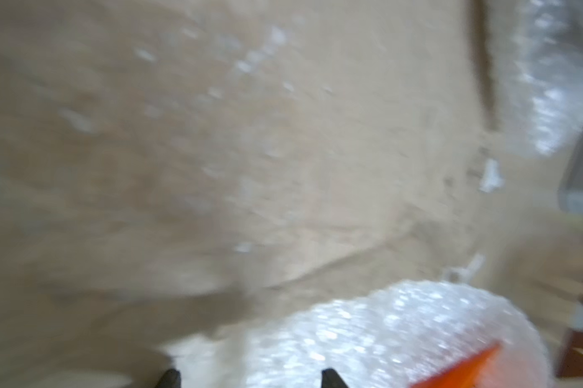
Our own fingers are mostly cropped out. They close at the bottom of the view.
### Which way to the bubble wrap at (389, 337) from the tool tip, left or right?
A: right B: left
A

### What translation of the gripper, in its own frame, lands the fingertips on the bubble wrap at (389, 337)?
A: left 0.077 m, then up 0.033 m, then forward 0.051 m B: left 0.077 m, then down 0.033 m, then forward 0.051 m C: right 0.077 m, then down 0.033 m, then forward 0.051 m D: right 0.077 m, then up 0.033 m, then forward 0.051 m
C

